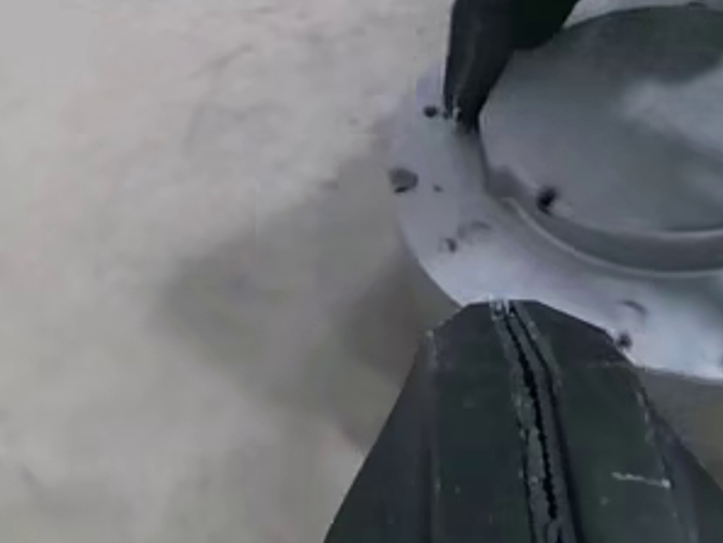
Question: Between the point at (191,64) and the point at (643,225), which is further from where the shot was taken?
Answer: I'd go with the point at (191,64).

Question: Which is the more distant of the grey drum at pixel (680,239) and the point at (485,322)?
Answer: Probably the grey drum at pixel (680,239).

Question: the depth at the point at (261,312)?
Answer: It's 19.1 cm away.

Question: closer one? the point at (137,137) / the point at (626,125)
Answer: The point at (626,125) is closest.

